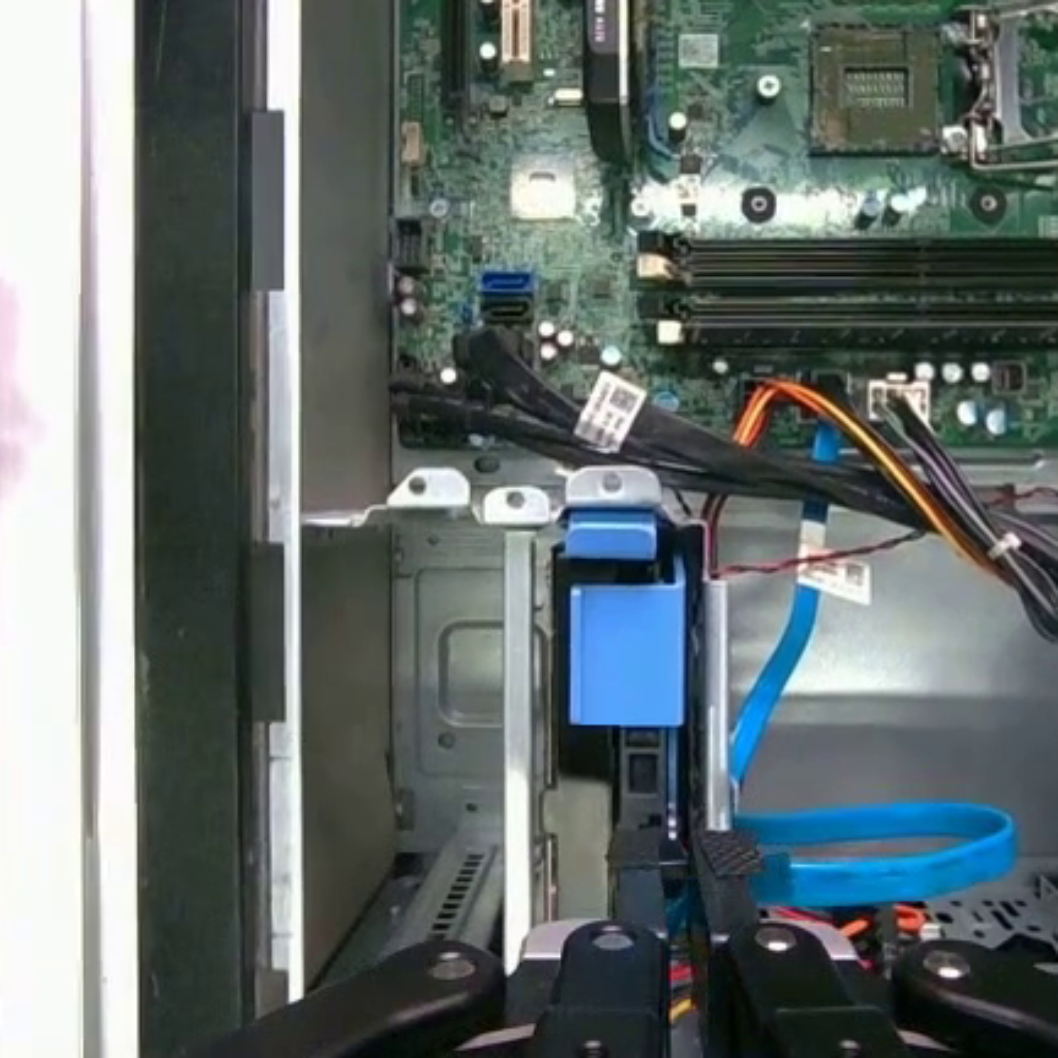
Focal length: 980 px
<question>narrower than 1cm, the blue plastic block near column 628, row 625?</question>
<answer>nope</answer>
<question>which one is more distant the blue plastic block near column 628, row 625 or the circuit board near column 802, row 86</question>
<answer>circuit board</answer>
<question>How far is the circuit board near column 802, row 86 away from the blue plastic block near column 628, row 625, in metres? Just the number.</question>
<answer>0.221</answer>
